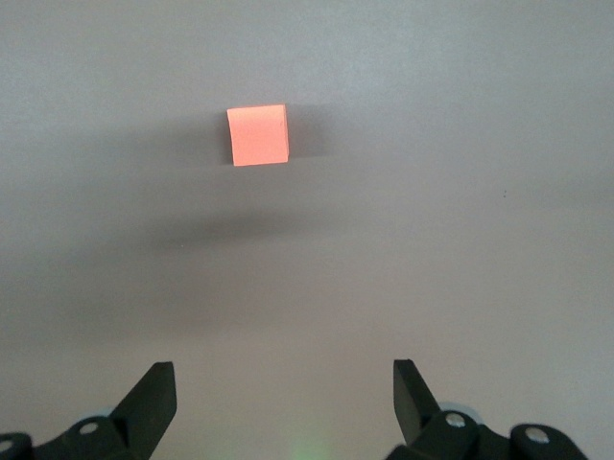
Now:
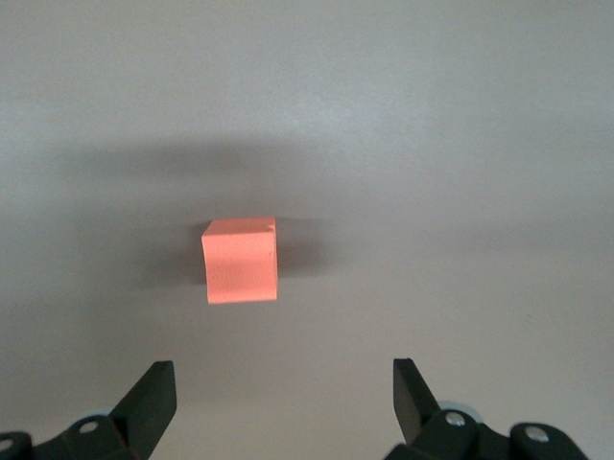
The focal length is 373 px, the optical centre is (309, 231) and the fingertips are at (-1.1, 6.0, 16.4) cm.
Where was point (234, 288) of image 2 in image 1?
[254, 152]
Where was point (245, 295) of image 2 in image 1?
[262, 159]
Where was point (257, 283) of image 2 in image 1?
[272, 148]
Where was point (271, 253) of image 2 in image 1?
[283, 123]
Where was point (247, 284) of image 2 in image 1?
[264, 148]
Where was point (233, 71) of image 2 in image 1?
out of view
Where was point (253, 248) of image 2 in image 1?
[268, 118]
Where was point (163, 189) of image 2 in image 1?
[192, 80]
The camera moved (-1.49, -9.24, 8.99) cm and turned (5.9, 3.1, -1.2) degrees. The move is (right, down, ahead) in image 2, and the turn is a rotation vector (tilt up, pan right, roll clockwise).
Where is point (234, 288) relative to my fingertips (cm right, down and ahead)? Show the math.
Match in image 1: (254, 152)
Lens distortion: small
Without the rotation = (254, 152) rotated by (-5.9, -3.1, 1.2) degrees = (236, 190)
Shift in y = 190 - 288 = -98 px
Pixels from centre = 190 - 231 = -41 px
Depth = (focal length × move down - pixels from centre × move ahead) / shift = (373 × (-9.24) - (-41) × 8.99) / (-98) = (-3446.52 - (-368.59)) / (-98) = -3077.93 / (-98) = 31.4 cm
Right of the camera = (x - centre x) × depth / focal length = (234 - 309) × 31.4 / 373 = -6.3 cm
Down from the camera = (y - centre y) × depth / focal length = (288 - 231) × 31.4 / 373 = 4.8 cm
From the fingertips = (right, down, depth) - fingertips = (-6.3, 4.8, 31.4) - (-1.1, 6.0, 16.4) = (-5.2, -1.2, 15.0) cm
Between the fingers? no
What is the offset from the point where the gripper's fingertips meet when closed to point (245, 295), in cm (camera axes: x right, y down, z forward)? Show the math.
Match in image 1: (262, 159)
Lens distortion: small
Without the rotation = (262, 159) rotated by (-5.9, -3.1, 1.2) degrees = (243, 197)
Shift in y = 197 - 295 = -98 px
Pixels from centre = 197 - 231 = -34 px
Depth = (focal length × move down - pixels from centre × move ahead) / shift = (373 × (-9.24) - (-34) × 8.99) / (-98) = (-3446.52 - (-305.66)) / (-98) = -3140.86 / (-98) = 32.0 cm
Right of the camera = (x - centre x) × depth / focal length = (245 - 309) × 32.0 / 373 = -5.5 cm
Down from the camera = (y - centre y) × depth / focal length = (295 - 231) × 32.0 / 373 = 5.5 cm
From the fingertips = (right, down, depth) - fingertips = (-5.5, 5.5, 32.0) - (-1.1, 6.0, 16.4) = (-4.4, -0.5, 15.6) cm
Between the fingers? no
